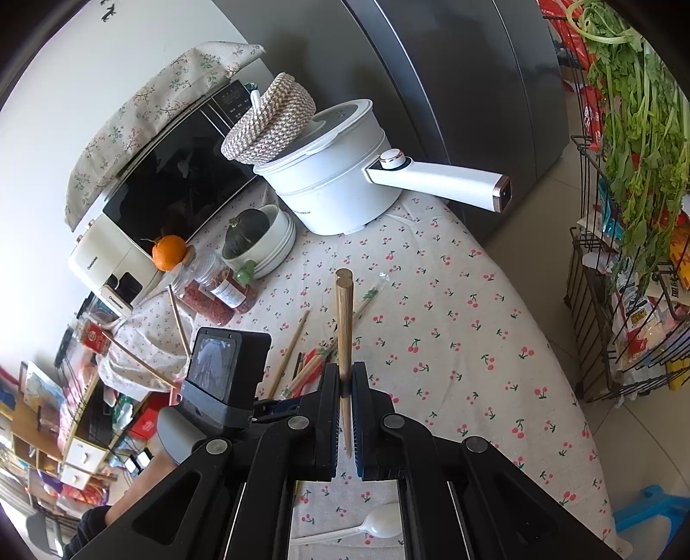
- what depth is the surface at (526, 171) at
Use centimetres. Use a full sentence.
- The depth of the surface at (526, 171) is 58.6 centimetres.
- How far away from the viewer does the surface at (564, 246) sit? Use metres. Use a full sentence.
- The distance from the camera to the surface at (564, 246) is 0.537 metres.
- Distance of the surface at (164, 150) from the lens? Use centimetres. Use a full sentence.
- The estimated depth of the surface at (164, 150) from the camera is 41.8 centimetres.
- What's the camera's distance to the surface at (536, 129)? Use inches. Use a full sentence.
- Relative to the camera, the surface at (536, 129) sits at a depth of 20.2 inches.
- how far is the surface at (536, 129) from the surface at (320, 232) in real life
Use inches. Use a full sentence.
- From the surface at (320, 232) to the surface at (536, 129) it is 28.8 inches.
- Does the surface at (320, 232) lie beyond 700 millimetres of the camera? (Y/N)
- N
